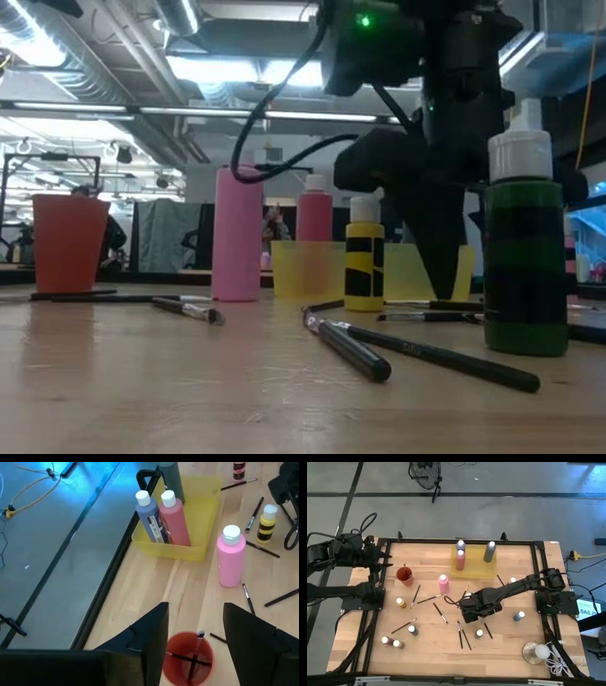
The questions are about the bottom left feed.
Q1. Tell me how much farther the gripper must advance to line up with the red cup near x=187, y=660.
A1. 17.7 cm

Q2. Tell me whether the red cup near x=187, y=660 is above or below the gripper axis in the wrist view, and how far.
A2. down: 19.8 cm

